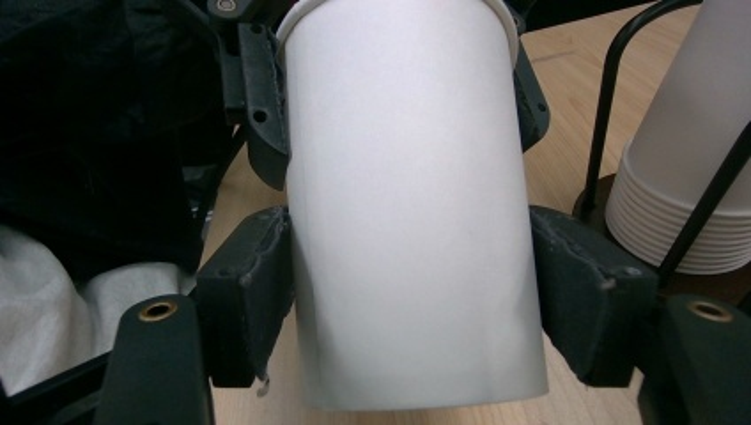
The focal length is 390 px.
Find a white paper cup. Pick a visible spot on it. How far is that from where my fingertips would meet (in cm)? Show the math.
Where the fingertips would meet: at (404, 241), depth ≈ 11.2 cm
White paper cup: at (420, 333), depth ≈ 7.4 cm
Ahead = object depth − fingertip depth = 7.4 − 11.2 = -3.8 cm
Right of the fingertips ≈ 0.0 cm
Down from the fingertips ≈ 1.5 cm
Total distance = √(ahead² + right² + down²) = √((-3.8)² + 0.0² + 1.5²) = 4.1 cm
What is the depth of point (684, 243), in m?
0.180
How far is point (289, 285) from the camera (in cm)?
9.0
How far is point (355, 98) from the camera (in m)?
0.082
